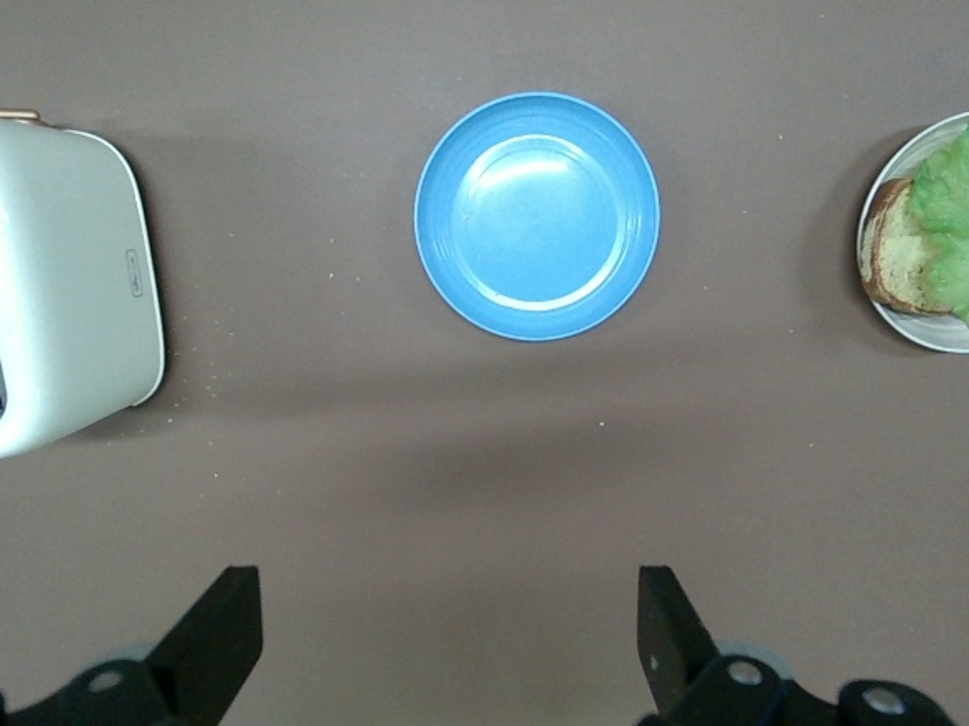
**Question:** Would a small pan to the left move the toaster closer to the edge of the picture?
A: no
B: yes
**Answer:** A

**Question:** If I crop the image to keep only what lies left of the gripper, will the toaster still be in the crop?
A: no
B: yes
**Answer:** B

